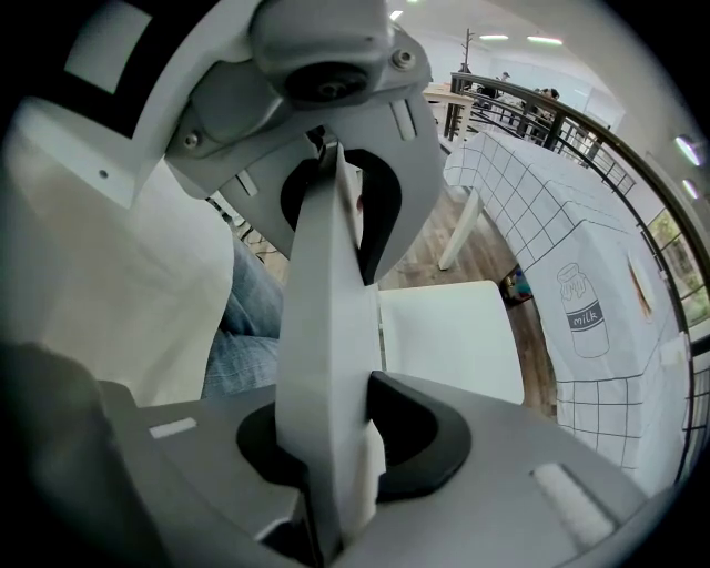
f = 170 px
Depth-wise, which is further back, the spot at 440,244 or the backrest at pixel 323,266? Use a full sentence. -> Checking the spot at 440,244 against the backrest at pixel 323,266, the farther from the camera turns out to be the spot at 440,244.
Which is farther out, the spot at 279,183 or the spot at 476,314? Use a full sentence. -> Of the spot at 279,183 and the spot at 476,314, the one sitting further away is the spot at 476,314.
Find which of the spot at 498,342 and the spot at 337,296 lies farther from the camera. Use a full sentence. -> Between the spot at 498,342 and the spot at 337,296, the one lying at greater depth is the spot at 498,342.
